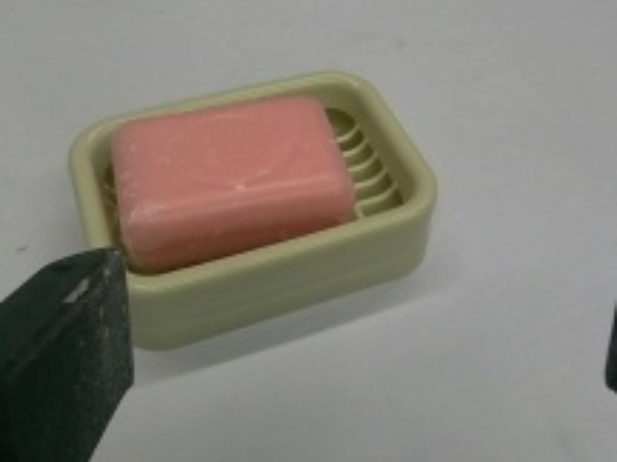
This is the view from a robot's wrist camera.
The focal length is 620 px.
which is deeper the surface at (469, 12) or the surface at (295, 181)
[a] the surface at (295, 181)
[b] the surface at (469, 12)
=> b
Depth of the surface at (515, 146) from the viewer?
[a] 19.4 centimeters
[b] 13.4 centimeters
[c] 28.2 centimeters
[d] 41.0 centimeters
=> c
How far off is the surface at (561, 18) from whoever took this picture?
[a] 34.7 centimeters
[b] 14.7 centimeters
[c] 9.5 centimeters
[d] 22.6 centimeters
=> a
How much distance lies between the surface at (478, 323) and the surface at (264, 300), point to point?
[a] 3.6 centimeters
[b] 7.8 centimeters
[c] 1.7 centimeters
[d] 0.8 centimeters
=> b
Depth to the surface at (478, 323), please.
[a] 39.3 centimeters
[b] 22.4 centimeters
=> b
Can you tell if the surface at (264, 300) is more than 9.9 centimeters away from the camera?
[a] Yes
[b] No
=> a
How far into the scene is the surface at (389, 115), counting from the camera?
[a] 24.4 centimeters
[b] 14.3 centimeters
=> a
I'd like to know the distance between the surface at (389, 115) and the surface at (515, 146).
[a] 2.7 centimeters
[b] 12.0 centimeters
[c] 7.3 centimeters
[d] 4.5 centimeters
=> c
